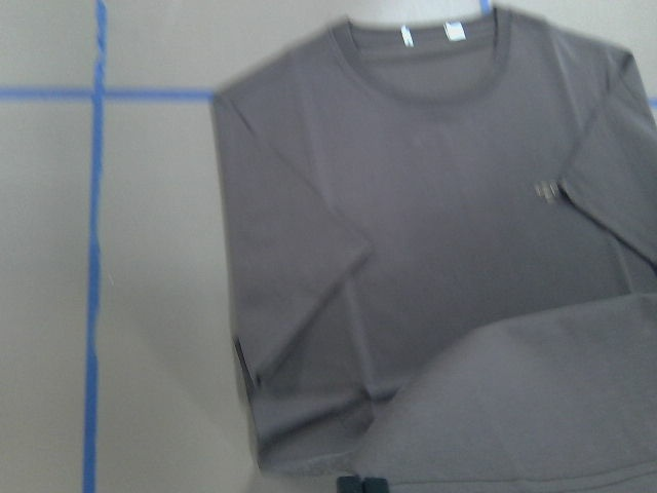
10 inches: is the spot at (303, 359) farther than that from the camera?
Yes
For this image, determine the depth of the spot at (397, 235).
Around 17.1 inches
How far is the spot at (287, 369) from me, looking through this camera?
Around 15.3 inches
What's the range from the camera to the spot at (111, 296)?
Around 16.2 inches
